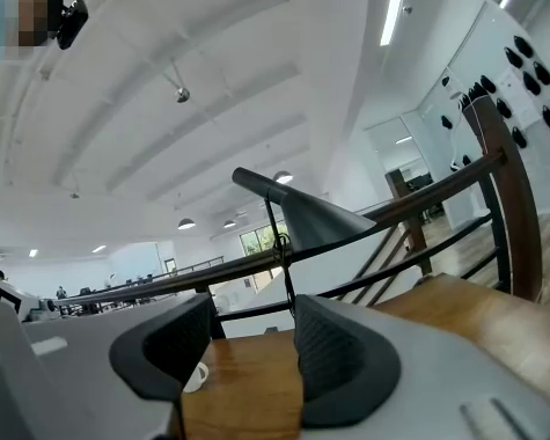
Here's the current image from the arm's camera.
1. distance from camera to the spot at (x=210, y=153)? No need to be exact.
Depth: 423 cm.
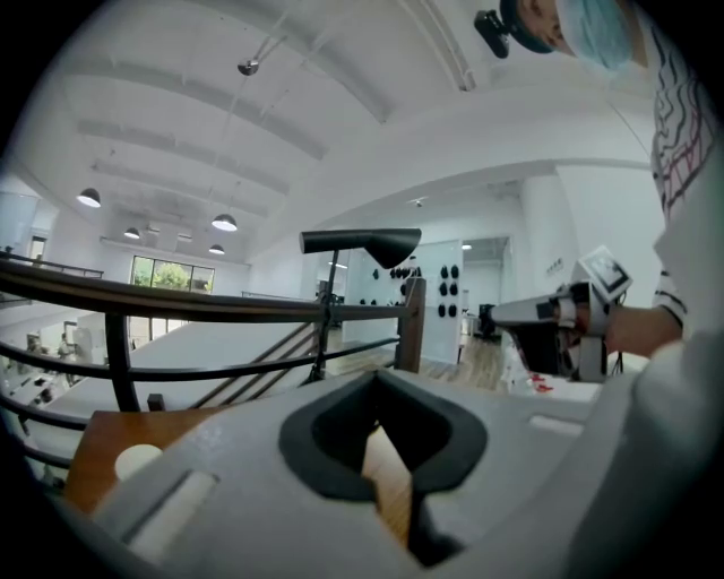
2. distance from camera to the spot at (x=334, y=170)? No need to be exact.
Depth: 258 cm.
